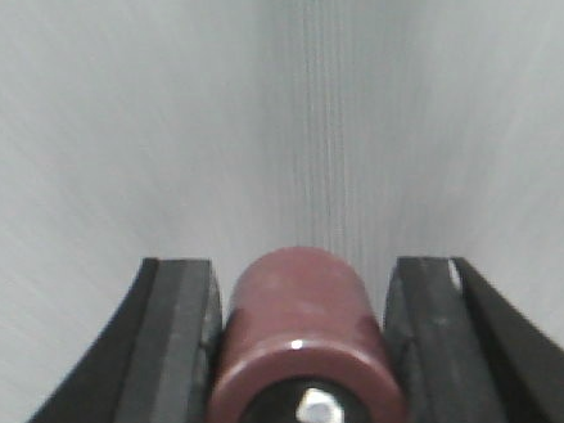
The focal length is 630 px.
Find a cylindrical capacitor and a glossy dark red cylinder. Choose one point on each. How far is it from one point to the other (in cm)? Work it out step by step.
Cylindrical capacitor: at (307, 392), depth ≈ 8.8 cm
Glossy dark red cylinder: at (301, 320), depth ≈ 9.3 cm
Offset in the image plane ≈ 0.8 cm
Depth offset = 9.3 - 8.8 = 0.5 cm
Total distance = sqrt(offset in the image plane^2 + depth offset^2) = sqrt(0.8^2 + 0.5^2) = 0.9 cm
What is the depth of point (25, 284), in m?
0.212
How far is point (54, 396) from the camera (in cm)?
7.7
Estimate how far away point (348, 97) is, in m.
0.220
